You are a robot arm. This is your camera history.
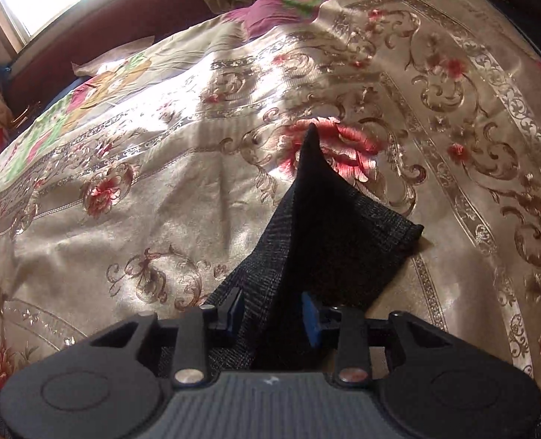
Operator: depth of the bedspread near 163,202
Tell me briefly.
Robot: Maybe 24.3 centimeters.
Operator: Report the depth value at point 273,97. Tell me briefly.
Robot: Depth: 28.0 centimeters.
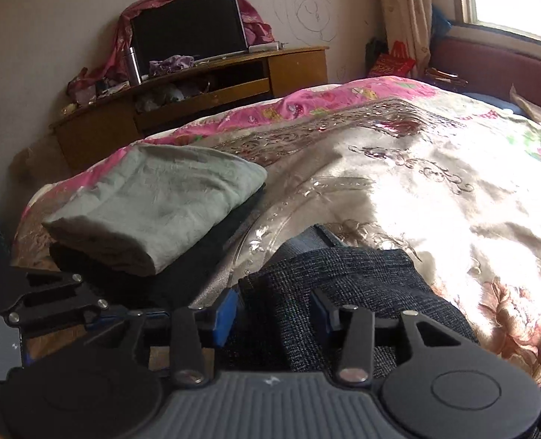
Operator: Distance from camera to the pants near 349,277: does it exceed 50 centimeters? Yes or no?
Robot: No.
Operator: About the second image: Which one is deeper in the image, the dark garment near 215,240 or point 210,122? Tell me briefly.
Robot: Point 210,122, it's more distant.
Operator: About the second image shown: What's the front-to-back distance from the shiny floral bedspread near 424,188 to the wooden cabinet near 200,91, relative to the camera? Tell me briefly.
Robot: By about 81.2 centimeters.
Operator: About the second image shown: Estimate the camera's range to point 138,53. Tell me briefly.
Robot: Looks like 113.0 centimeters.
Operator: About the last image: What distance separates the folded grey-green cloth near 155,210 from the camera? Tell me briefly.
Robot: Looks like 27.3 centimeters.
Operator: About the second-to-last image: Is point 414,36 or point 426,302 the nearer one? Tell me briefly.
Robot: Point 426,302, I think.
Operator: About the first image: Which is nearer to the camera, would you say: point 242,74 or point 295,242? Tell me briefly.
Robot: That would be point 295,242.
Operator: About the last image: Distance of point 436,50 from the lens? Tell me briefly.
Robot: It's roughly 148.6 centimeters from the lens.
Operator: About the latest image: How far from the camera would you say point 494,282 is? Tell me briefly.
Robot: Close to 21.5 centimeters.
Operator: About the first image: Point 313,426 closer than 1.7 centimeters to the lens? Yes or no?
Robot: No.
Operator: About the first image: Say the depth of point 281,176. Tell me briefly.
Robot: 22.8 centimeters, roughly.
